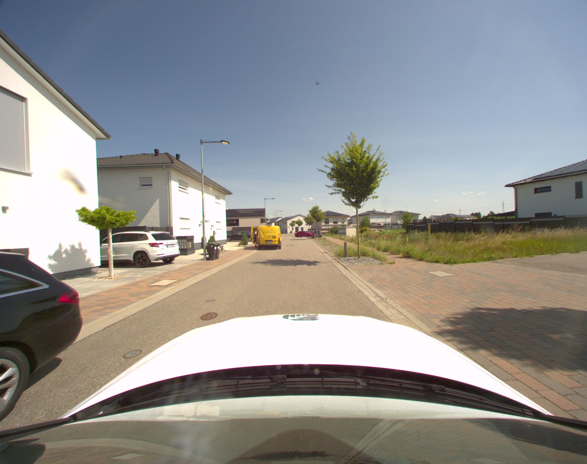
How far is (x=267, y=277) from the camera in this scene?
24.3 feet

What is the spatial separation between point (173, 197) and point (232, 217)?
5700 centimetres

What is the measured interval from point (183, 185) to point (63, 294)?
15665mm

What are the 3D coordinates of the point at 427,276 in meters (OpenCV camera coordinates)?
(3.98, 1.37, 6.73)

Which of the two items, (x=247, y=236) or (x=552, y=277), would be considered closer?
(x=552, y=277)

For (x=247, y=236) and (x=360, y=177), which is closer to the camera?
(x=360, y=177)

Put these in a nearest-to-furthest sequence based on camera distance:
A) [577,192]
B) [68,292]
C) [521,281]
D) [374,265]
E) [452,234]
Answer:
[68,292] < [521,281] < [374,265] < [577,192] < [452,234]

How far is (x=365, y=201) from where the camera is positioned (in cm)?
1040

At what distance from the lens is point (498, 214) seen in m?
30.4

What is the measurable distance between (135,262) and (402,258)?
12.1 metres

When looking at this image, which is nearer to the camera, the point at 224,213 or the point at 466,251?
the point at 466,251

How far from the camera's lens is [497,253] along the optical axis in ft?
30.3

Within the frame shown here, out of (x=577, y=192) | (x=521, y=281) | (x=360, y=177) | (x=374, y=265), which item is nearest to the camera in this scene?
(x=521, y=281)

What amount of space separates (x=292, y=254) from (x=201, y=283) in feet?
27.7

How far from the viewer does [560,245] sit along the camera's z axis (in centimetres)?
984

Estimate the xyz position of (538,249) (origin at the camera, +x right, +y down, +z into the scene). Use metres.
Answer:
(10.39, 0.81, 9.47)

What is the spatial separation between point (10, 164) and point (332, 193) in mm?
10907

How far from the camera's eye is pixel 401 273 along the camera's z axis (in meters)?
7.40

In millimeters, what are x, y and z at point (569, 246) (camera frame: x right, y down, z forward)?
(12343, 722, 9959)

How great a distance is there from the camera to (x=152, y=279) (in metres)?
7.19

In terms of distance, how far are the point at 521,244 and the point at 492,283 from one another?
742 centimetres

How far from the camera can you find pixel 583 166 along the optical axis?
23.6m

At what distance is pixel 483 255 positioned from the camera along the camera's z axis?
344 inches
